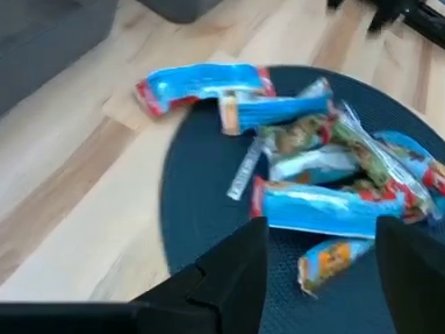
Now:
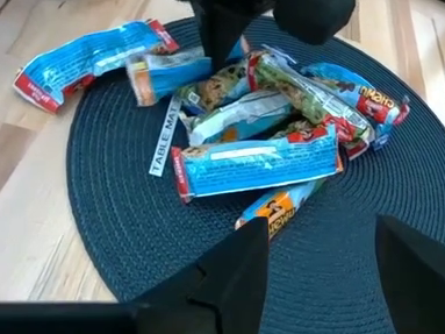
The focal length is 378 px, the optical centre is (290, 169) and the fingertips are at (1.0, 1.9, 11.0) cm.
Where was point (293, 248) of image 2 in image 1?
[342, 297]
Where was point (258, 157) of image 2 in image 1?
[329, 205]
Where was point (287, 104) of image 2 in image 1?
[356, 162]
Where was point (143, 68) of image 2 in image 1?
[233, 101]
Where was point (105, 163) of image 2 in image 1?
[194, 175]
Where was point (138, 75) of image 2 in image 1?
[228, 107]
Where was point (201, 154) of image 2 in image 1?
[281, 189]
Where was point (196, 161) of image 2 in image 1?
[275, 194]
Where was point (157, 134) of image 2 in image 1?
[239, 162]
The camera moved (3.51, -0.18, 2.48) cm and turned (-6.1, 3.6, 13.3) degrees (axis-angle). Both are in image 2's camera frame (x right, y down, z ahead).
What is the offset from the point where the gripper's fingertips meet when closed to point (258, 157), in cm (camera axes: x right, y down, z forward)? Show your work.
Same point in image 1: (329, 205)
Lens distortion: small
Corrected for the turn = (329, 205) rotated by (6.1, -3.6, -13.3) degrees = (308, 158)
Shift in x = 308 - 258 = 50 px
Pixels from centre = 308 - 290 = 18 px
Depth = (focal length · move right - pixels from centre · move ahead) / shift = (378 · 3.51 - 18 · 2.48) / 50 = (1326.78 - 44.64) / 50 = 1282.14 / 50 = 25.6 cm
Right of the camera = (x - centre x) · depth / focal length = (258 - 290) · 25.6 / 378 = -2.2 cm
Down from the camera = (y - centre y) · depth / focal length = (157 - 169) · 25.6 / 378 = -0.8 cm
Offset = (right, down, depth) - fingertips = (-2.2, -0.8, 25.6) - (1.0, 1.9, 11.0) = (-3.2, -2.7, 14.6) cm
Between the fingers? no
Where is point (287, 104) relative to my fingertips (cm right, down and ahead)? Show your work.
Same point in image 1: (356, 162)
Lens distortion: small
Corrected for the turn = (356, 162) rotated by (6.1, -3.6, -13.3) degrees = (324, 110)
Shift in x = 324 - 287 = 37 px
Pixels from centre = 324 - 290 = 34 px
Depth = (focal length · move right - pixels from centre · move ahead) / shift = (378 · 3.51 - 34 · 2.48) / 37 = (1326.78 - 84.32) / 37 = 1242.46 / 37 = 33.6 cm
Right of the camera = (x - centre x) · depth / focal length = (287 - 290) · 33.6 / 378 = -0.3 cm
Down from the camera = (y - centre y) · depth / focal length = (104 - 169) · 33.6 / 378 = -5.8 cm
Offset = (right, down, depth) - fingertips = (-0.3, -5.8, 33.6) - (1.0, 1.9, 11.0) = (-1.3, -7.7, 22.6) cm
Between the fingers? no
